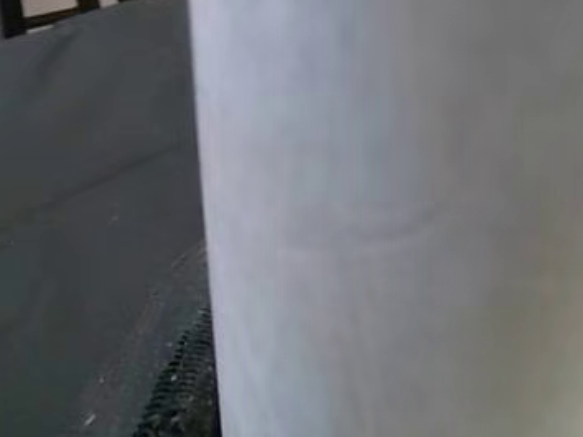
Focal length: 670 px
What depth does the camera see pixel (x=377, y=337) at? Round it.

roughly 5 cm

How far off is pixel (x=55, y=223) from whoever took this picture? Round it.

roughly 25 cm

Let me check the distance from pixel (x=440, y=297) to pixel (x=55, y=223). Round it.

roughly 22 cm

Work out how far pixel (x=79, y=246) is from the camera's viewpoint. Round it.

roughly 24 cm

